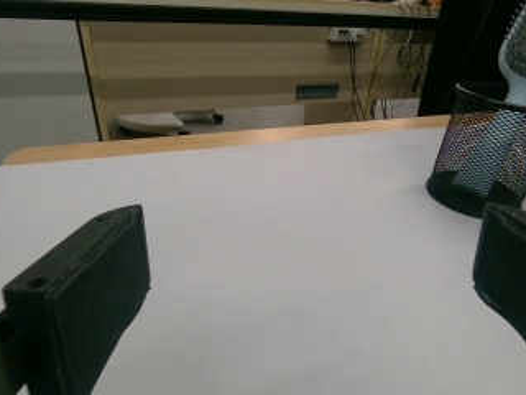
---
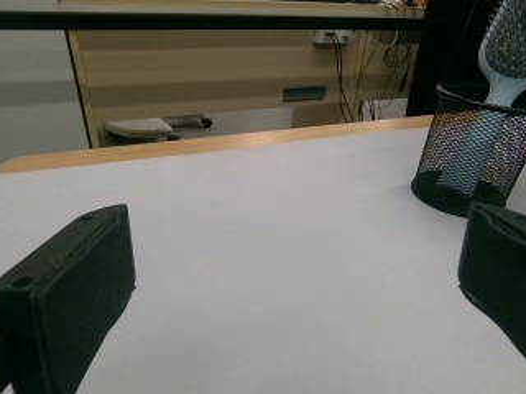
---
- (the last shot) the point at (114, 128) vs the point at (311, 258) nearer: The point at (311, 258)
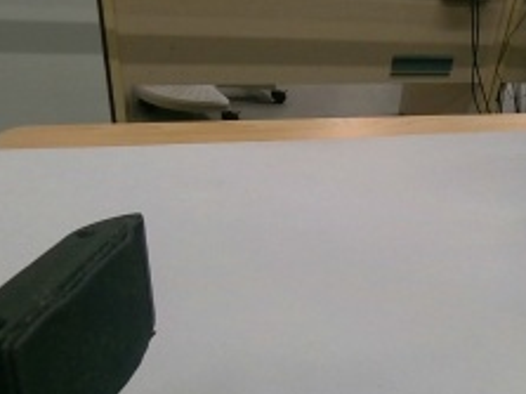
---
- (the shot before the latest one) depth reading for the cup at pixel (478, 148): 0.290m
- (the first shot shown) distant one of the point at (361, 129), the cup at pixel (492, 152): The point at (361, 129)
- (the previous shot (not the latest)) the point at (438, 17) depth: 1.373m
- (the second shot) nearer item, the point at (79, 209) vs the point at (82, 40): The point at (79, 209)
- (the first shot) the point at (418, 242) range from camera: 0.269m
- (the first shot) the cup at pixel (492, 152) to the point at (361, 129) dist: 0.269m
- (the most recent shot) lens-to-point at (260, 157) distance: 0.390m
